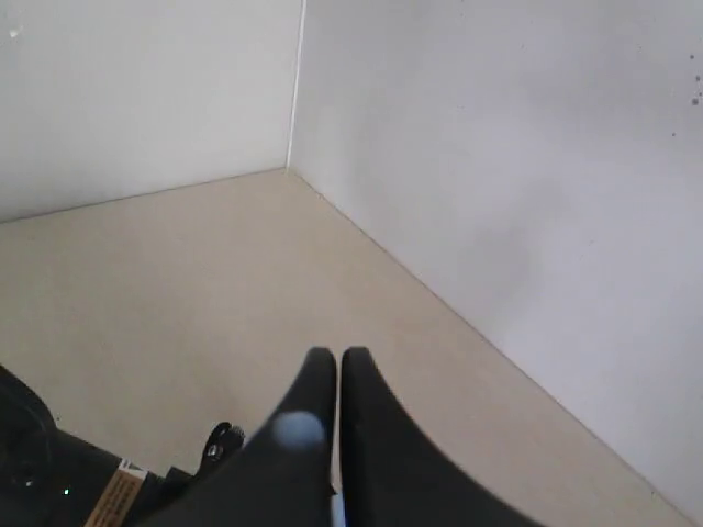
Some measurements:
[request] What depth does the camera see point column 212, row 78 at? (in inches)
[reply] 27.9 in
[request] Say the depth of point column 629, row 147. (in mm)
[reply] 431 mm
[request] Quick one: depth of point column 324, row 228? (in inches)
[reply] 29.6 in
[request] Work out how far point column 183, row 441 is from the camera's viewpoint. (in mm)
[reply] 458 mm
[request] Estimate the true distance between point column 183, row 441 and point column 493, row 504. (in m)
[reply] 0.445 m
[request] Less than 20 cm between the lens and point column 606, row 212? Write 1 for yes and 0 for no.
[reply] 0
